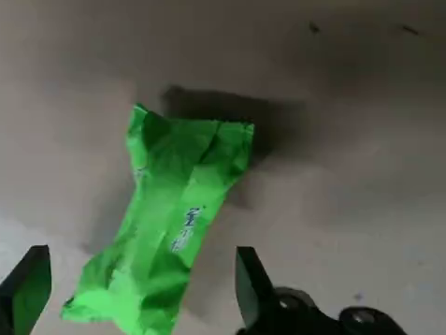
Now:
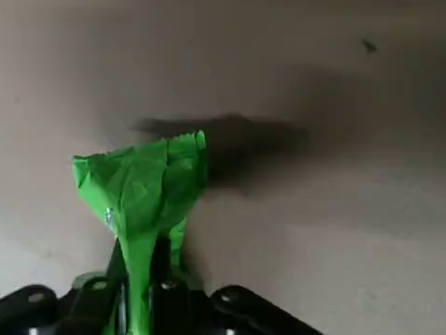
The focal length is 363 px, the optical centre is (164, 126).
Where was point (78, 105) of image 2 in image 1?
[59, 83]
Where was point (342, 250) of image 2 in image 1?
[293, 206]
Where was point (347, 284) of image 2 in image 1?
[297, 235]
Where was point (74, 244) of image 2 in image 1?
[57, 213]
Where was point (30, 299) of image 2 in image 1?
on the gripper
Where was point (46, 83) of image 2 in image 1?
[29, 64]
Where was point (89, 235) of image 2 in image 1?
[71, 203]
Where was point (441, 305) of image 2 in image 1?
[373, 248]
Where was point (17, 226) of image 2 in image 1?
[3, 199]
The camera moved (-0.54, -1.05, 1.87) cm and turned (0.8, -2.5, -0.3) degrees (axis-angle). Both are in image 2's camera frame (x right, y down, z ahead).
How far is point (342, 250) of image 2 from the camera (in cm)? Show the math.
Same point in image 1: (293, 206)
Lens distortion: small
Without the rotation = (293, 206) rotated by (-0.8, 2.5, 0.3) degrees = (311, 213)
Disparity in y = 213 - 250 = -37 px
Pixels from centre = 213 - 126 = 87 px
Depth = (focal length × move down - pixels from centre × move ahead) / disparity = (363 × (-1.05) - 87 × 1.87) / (-37) = (-381.15 - 162.69) / (-37) = -543.84 / (-37) = 14.7 cm
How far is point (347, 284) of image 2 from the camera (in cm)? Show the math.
Same point in image 1: (297, 235)
Lens distortion: small
Without the rotation = (297, 235) rotated by (-0.8, 2.5, 0.3) degrees = (315, 243)
Disparity in y = 243 - 284 = -41 px
Pixels from centre = 243 - 126 = 117 px
Depth = (focal length × move down - pixels from centre × move ahead) / disparity = (363 × (-1.05) - 117 × 1.87) / (-41) = (-381.15 - 218.79) / (-41) = -599.94 / (-41) = 14.6 cm
